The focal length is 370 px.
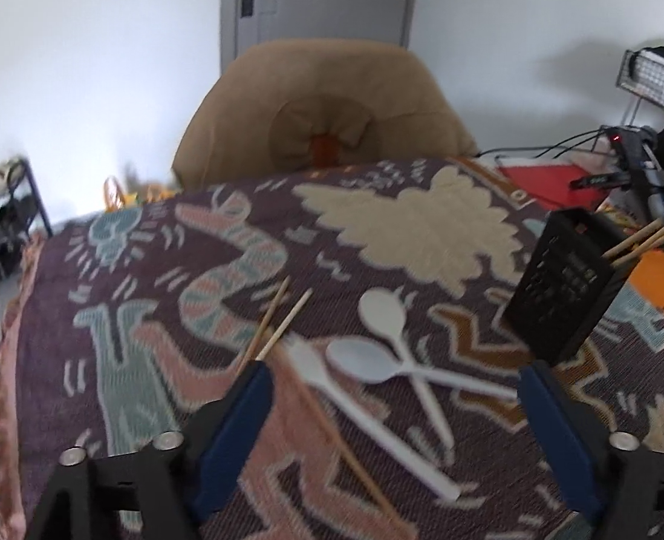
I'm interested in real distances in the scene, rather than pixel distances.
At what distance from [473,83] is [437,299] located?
119.9cm

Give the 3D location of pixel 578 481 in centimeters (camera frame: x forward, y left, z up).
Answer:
(6.1, -5.3, -4.9)

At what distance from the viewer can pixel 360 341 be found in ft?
0.967

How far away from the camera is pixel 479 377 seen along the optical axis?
10.98 inches

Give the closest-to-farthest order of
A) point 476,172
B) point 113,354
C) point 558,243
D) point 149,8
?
1. point 558,243
2. point 113,354
3. point 476,172
4. point 149,8

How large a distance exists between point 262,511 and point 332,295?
0.204 metres

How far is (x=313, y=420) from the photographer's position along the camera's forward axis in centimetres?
25.4

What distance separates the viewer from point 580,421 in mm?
72

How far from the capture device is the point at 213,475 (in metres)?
0.072

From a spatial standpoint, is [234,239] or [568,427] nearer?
[568,427]

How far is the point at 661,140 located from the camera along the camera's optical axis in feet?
1.555

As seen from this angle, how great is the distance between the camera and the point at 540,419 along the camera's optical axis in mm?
88

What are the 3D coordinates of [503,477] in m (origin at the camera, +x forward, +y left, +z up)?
(0.214, -0.115, -0.149)

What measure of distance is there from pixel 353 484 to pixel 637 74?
0.851 metres

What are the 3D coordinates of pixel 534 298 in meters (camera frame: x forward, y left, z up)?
(0.284, -0.172, -0.025)

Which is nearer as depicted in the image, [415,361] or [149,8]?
[415,361]

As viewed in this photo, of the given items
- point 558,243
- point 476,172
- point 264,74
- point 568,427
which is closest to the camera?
point 568,427

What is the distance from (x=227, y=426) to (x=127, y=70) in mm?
1689

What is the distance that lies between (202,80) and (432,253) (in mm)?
1459

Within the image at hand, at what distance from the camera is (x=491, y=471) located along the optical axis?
21.8 centimetres

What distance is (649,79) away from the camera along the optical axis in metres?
0.462

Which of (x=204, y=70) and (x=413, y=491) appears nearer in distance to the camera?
(x=413, y=491)

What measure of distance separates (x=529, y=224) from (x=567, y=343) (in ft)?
0.786
